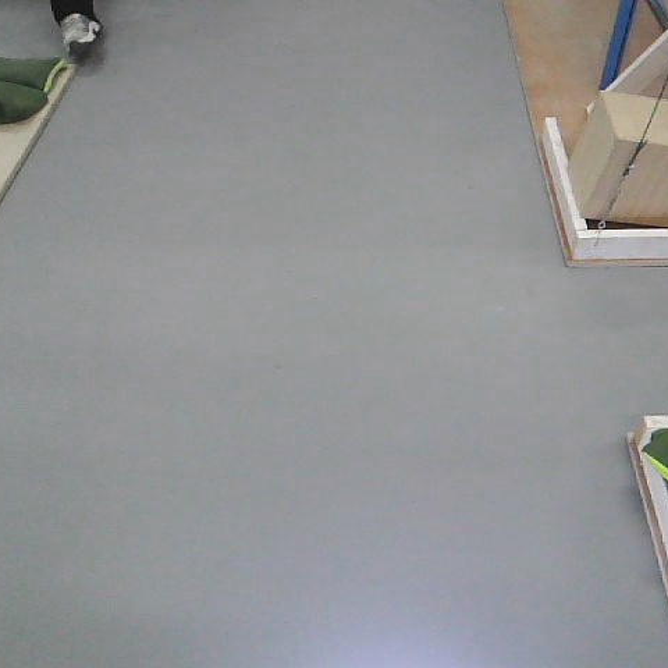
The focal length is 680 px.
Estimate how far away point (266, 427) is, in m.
1.50
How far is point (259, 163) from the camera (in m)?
2.07
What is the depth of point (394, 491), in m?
1.39
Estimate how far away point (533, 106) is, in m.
2.29
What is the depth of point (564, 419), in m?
1.50
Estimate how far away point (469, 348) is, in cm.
163.2
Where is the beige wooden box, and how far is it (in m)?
(633, 157), 1.648 m
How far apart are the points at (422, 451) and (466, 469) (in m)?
0.10
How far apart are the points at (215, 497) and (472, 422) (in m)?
0.56
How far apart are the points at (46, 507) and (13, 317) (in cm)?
55.9
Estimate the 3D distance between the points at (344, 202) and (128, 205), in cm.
62.8
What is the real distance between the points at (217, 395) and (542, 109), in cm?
144.4
